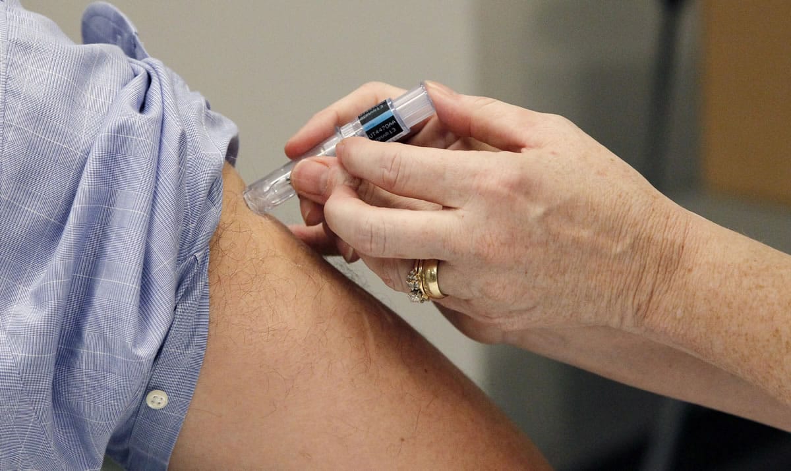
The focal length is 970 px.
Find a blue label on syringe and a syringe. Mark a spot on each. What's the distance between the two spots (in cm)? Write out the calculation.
Blue label on syringe: pixel (381, 122), depth ≈ 41.8 cm
Syringe: pixel (364, 126), depth ≈ 42.2 cm
Gap across the image ≈ 0.8 cm
Depth gap = 42.2 - 41.8 = 0.4 cm
Total distance = √(gap across the image² + depth gap²) = √(0.8² + 0.4²) = 0.9 cm
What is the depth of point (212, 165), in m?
0.387
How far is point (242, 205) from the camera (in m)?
0.413
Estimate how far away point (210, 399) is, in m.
0.382
